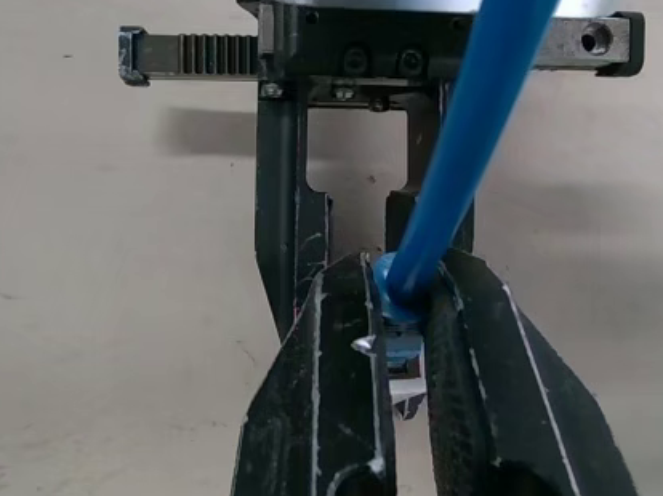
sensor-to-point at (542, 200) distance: 168 millimeters.
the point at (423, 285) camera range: 83 millimeters.
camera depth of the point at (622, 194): 172 millimeters.
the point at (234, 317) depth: 149 millimeters.
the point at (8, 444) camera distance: 135 millimeters.
